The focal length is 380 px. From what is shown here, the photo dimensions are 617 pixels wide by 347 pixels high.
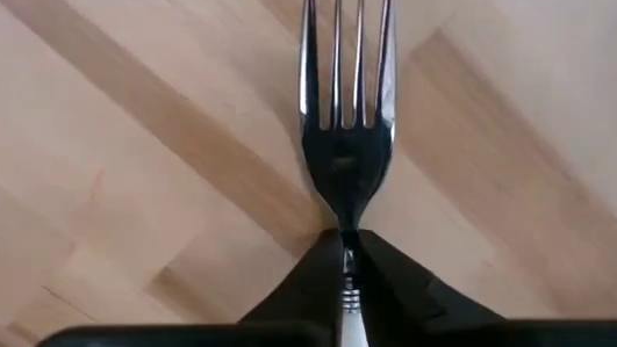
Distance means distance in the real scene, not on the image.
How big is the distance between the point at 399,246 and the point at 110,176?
0.281ft

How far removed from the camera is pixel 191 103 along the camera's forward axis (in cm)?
10.0

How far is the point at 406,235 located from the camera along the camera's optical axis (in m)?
0.110

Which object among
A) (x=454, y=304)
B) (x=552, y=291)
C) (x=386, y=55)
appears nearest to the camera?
(x=454, y=304)

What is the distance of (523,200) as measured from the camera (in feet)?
0.343

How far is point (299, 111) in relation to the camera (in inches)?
3.89

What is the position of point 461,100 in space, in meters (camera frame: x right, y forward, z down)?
(0.039, 0.096, -0.019)

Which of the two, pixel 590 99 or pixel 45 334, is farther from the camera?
pixel 45 334

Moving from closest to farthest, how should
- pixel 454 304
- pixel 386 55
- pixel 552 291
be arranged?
pixel 454 304
pixel 386 55
pixel 552 291

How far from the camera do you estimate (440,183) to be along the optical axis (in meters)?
0.104

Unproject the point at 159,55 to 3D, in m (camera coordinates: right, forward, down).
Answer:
(-0.037, 0.096, -0.030)

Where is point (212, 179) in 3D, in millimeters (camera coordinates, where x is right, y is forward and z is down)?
(-27, 107, 2)

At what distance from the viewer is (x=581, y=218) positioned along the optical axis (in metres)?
0.106

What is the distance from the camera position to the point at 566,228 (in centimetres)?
10.7

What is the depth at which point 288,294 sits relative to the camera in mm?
67

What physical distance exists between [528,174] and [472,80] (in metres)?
0.031

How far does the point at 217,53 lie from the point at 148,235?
0.058m

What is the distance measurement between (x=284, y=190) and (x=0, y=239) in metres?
0.090

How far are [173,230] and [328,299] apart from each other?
0.066m

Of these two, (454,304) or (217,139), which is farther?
(217,139)

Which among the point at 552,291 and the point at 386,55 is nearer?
the point at 386,55

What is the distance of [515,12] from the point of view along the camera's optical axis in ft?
0.290

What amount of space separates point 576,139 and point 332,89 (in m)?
0.066
